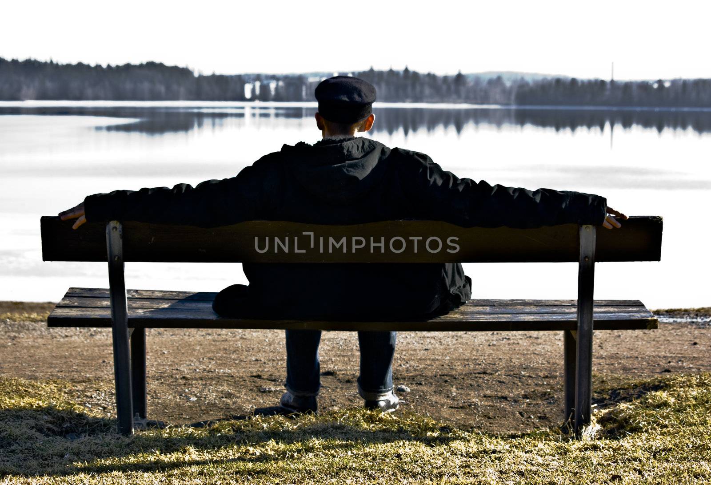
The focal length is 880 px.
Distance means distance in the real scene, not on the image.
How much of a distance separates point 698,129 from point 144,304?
63.4 m

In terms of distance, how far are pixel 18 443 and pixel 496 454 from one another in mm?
2063

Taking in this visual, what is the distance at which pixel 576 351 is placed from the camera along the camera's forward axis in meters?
4.04

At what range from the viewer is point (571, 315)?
13.1 feet

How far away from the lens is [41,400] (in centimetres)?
462

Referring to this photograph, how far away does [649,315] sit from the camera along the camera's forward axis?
3.98 meters

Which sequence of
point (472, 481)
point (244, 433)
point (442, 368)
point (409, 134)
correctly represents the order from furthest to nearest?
1. point (409, 134)
2. point (442, 368)
3. point (244, 433)
4. point (472, 481)

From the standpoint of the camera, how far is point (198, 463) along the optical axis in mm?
3533

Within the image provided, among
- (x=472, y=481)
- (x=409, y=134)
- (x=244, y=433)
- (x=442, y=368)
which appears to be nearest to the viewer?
(x=472, y=481)

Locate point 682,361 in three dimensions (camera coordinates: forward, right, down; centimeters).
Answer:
(589, 219, 80)

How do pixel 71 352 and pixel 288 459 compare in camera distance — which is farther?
pixel 71 352

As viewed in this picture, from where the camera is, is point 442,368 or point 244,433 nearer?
point 244,433

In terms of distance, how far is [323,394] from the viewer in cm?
527

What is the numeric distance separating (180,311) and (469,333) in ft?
12.5

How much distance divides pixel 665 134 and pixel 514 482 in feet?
187

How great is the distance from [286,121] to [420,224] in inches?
2438

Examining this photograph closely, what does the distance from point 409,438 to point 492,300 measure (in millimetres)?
881

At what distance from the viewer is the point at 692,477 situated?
3332mm

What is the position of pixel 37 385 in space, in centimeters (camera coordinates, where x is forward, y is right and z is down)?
(504, -182, 82)

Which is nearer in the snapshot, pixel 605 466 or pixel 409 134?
pixel 605 466

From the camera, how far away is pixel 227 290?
3.91 m

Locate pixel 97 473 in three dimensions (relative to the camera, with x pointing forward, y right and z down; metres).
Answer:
(3.44, -1.01, 0.90)

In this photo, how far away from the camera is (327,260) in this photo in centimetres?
367
